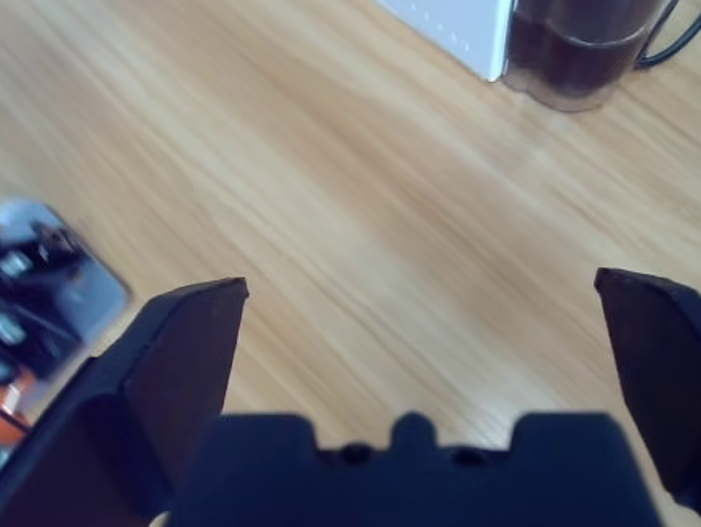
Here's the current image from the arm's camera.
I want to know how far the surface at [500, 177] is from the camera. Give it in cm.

31.1 centimeters

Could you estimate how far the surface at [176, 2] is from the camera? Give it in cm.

39.7 centimeters

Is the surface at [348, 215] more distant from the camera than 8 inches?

Yep

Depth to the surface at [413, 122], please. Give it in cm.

33.3 centimeters

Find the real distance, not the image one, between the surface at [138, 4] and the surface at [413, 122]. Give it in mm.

240 millimeters

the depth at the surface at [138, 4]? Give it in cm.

40.4 centimeters

